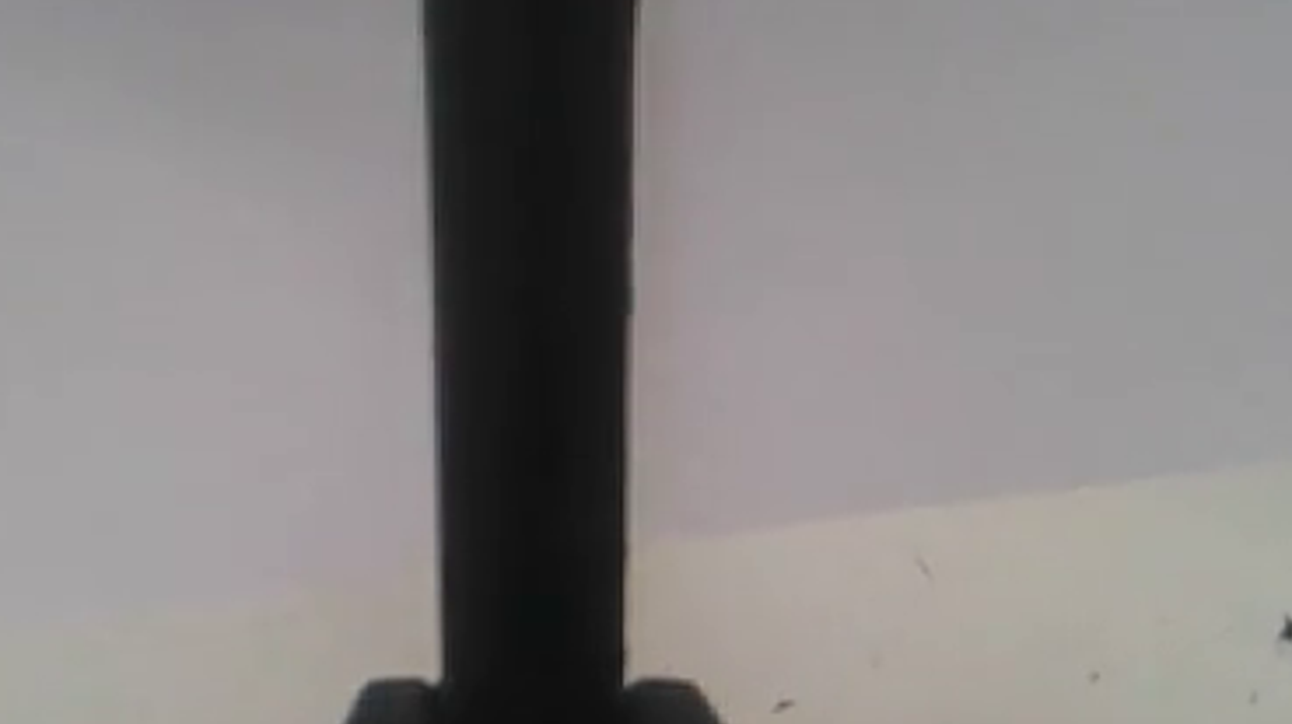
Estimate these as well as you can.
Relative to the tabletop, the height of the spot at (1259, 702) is 0 mm.
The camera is 138 mm above the tabletop.
